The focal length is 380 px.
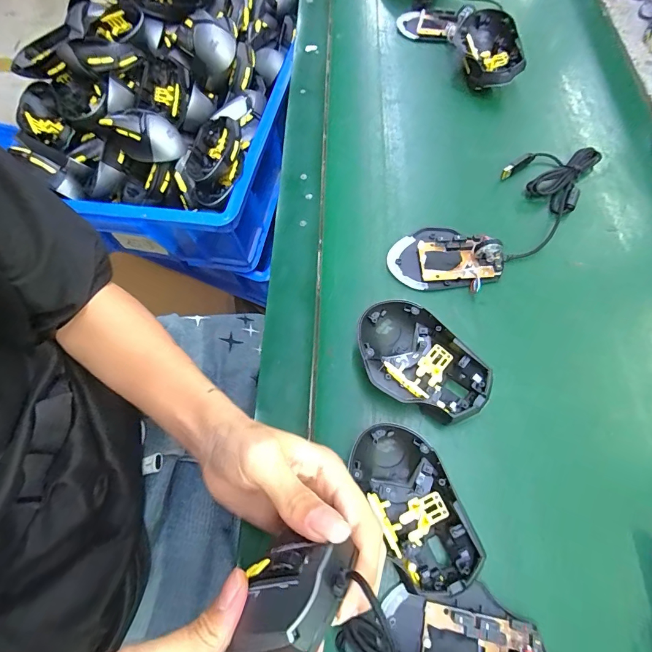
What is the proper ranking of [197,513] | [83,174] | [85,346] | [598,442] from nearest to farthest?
[598,442]
[85,346]
[197,513]
[83,174]

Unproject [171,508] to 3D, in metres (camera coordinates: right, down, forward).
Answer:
(-0.155, 0.184, 0.387)

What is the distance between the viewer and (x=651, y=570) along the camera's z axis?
27.1cm

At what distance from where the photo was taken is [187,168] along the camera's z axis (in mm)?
550

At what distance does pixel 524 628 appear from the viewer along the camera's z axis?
25.3cm

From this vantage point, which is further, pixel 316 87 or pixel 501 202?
pixel 316 87

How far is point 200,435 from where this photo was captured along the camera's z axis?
266 mm

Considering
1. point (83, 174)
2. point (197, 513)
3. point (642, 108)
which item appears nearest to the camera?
point (197, 513)

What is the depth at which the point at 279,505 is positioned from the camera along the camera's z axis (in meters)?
0.198

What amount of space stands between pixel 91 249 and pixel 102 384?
12.1 centimetres

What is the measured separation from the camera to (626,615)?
262mm

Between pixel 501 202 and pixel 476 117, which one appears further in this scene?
pixel 476 117

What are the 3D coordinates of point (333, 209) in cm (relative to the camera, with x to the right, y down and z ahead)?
(0.9, -13.2, 42.8)

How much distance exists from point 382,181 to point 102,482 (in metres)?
0.410

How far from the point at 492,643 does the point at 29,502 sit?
1.151 feet

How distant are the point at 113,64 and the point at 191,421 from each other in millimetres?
595

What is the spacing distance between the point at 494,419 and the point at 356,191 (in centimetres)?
28.4

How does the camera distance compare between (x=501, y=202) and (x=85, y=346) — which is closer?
(x=85, y=346)

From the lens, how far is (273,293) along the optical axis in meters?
0.388

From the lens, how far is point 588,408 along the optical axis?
316mm

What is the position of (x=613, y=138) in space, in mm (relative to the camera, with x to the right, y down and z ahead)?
(340, -222, 438)

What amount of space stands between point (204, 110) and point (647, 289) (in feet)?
1.998

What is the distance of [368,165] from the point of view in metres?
0.448
